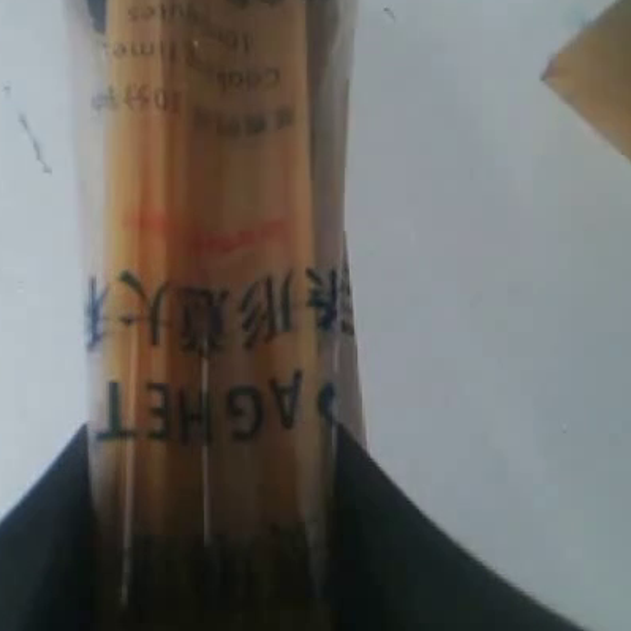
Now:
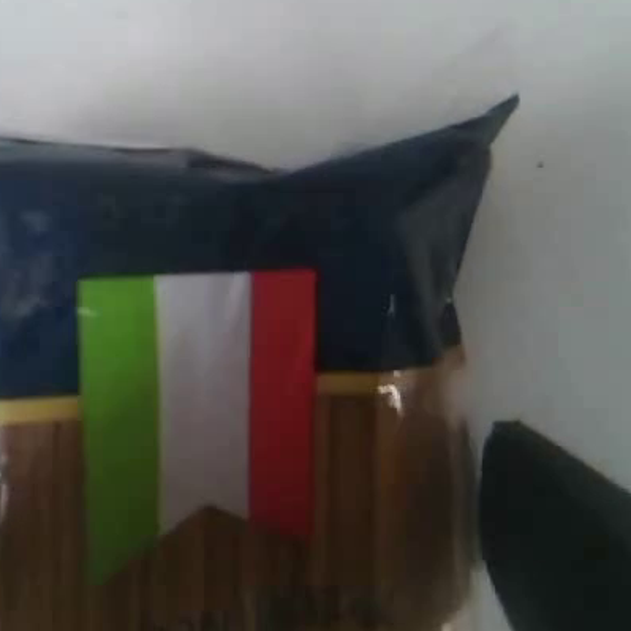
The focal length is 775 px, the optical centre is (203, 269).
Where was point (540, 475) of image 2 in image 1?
on the gripper
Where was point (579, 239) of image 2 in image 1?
[466, 448]
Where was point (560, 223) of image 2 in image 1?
[454, 441]
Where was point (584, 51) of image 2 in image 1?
[451, 352]
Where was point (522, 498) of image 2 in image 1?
on the gripper
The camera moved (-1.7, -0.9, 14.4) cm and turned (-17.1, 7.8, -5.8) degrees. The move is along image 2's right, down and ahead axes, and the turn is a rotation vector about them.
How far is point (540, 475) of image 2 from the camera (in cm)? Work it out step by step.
In image 1: it moves with the camera, so can't triangulate
Depth by eye ≈ 9.9 cm
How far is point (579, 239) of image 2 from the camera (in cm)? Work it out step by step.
In image 1: (466, 448)
Lens distortion: small
Without the rotation = (466, 448) rotated by (17.1, -7.8, 5.8) degrees = (340, 230)
Shift in x = 340 - 579 = -239 px
Pixels from centre = 340 - 203 = 137 px
Depth = (focal length * move right - pixels from centre * move ahead) / shift = (775 * (-1.7) - 137 * 14.4) / (-239) = (-1317.5 - 1972.8) / (-239) = -3290.3 / (-239) = 13.8 cm
